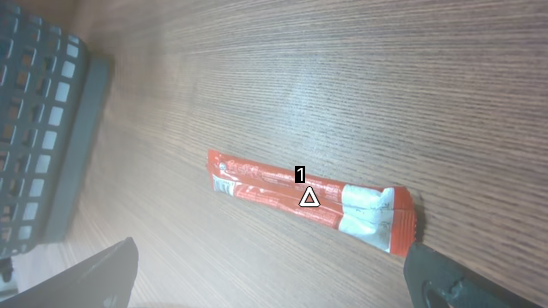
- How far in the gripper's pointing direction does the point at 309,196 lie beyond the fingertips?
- 5.6 cm
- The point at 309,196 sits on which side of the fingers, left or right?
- right
